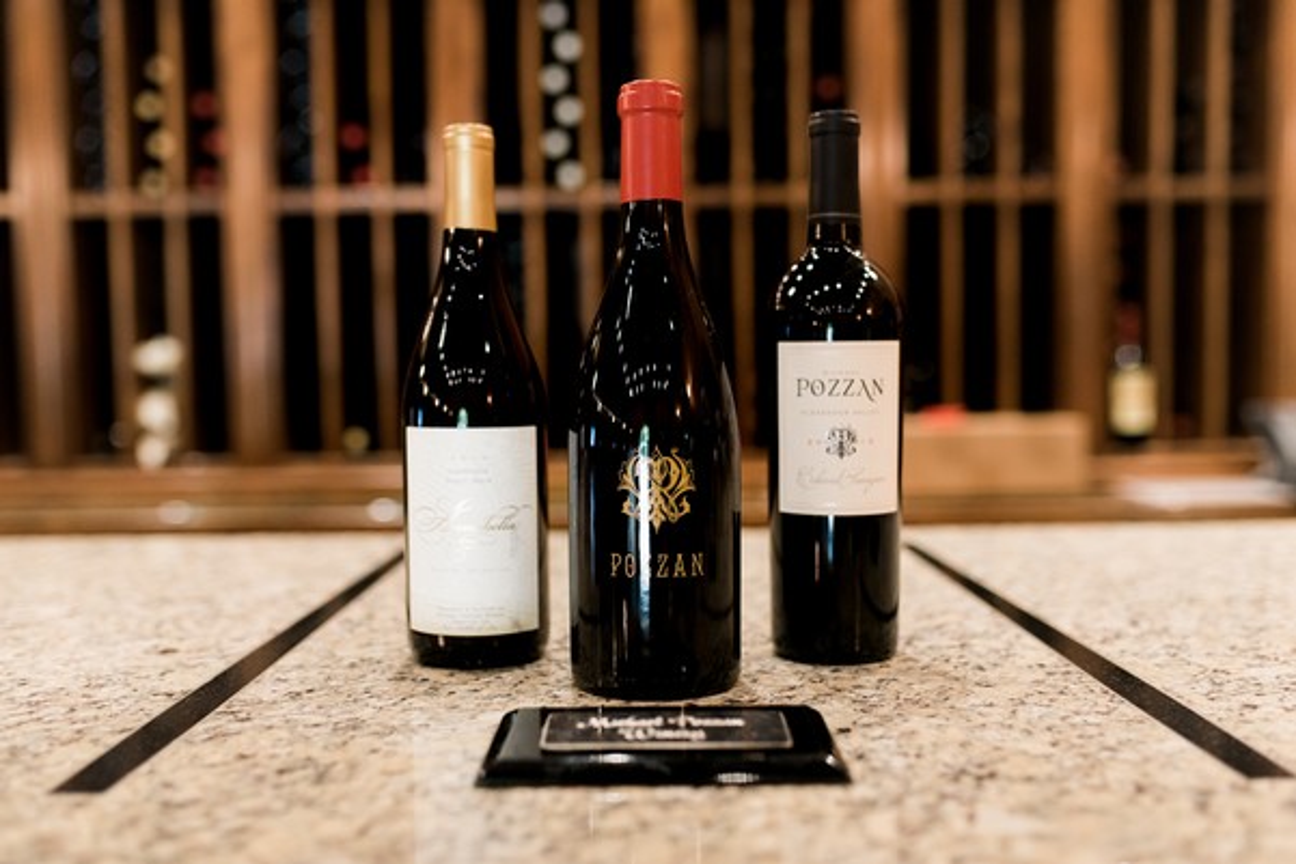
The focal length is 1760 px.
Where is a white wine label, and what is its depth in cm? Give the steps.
Pixel: (473, 531)
Endpoints: (469, 429), (475, 634)
Size in the image = sqrt((475 - 469)**2 + (634 - 429)**2) = 205 px
Real size ~ 11.2 cm
Distance = focal length * real size / size in the image = 1760 * 11.2 / 205 = 96.2 cm
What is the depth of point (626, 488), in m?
0.902
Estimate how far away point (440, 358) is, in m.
1.008
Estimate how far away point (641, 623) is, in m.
0.904
